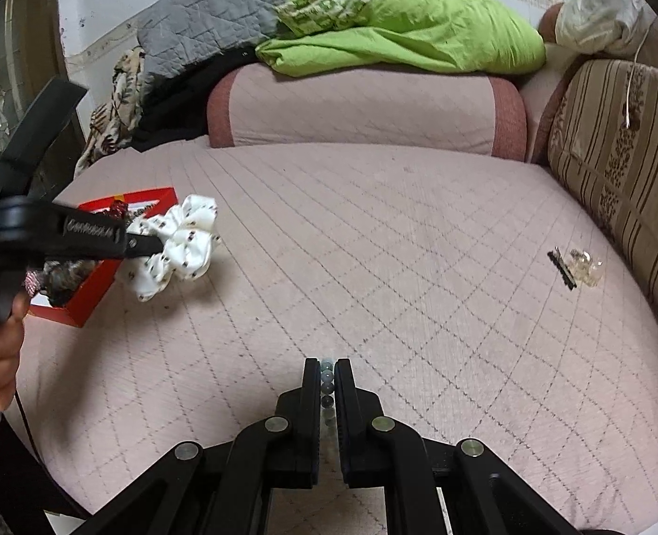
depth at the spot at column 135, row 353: 7.9 inches
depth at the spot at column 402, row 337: 8.3 inches
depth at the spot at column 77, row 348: 7.8 inches
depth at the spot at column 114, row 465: 5.0 inches
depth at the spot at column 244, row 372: 7.6 inches
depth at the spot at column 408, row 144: 22.9 inches
